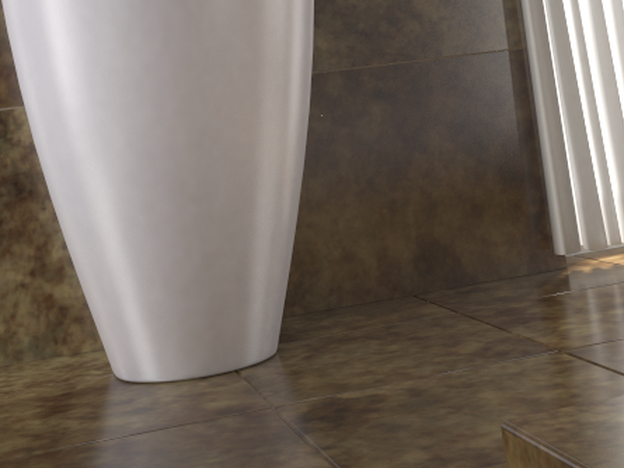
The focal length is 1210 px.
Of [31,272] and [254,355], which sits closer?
[254,355]

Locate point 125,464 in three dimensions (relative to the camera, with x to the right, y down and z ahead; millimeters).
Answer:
(-174, 204, 1253)

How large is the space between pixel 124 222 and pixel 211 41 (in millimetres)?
240

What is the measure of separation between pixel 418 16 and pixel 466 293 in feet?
1.42

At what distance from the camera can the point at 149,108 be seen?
1.47 metres

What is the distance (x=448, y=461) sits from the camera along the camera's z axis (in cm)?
112

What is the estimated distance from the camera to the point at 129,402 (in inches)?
59.4

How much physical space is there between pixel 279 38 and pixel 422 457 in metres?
0.59

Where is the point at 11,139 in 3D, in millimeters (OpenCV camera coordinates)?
(-440, -137, 1825)

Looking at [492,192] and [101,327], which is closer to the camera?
[101,327]

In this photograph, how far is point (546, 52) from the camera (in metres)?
1.96

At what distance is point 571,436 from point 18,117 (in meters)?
1.30

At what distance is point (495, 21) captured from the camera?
1.99 meters

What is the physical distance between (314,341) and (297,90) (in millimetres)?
346

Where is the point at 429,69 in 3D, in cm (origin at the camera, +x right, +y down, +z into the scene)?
(19, -26, 197)

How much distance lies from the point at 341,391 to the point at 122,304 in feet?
1.02

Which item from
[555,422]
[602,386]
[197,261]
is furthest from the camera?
[197,261]

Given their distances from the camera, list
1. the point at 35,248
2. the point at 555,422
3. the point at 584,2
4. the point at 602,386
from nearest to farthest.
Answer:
the point at 555,422 < the point at 602,386 < the point at 35,248 < the point at 584,2

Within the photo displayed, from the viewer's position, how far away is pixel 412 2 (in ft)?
6.42

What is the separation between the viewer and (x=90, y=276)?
159 cm

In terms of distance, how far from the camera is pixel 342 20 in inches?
76.0

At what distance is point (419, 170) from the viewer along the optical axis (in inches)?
77.8

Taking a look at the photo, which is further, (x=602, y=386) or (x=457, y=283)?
(x=457, y=283)
